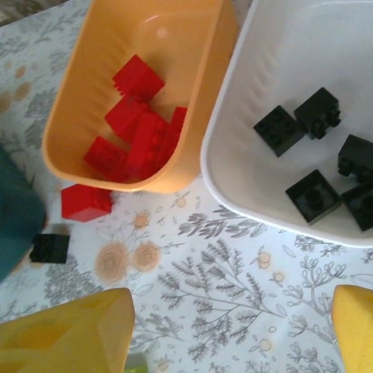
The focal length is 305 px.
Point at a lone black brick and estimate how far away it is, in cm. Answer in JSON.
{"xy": [50, 247], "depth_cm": 32.1}
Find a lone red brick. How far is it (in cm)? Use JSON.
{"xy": [85, 202], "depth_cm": 30.5}
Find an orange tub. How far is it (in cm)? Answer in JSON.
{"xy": [95, 70], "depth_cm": 33.9}
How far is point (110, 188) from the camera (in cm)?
25.5
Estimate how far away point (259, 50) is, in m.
0.275
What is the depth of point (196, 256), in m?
0.284
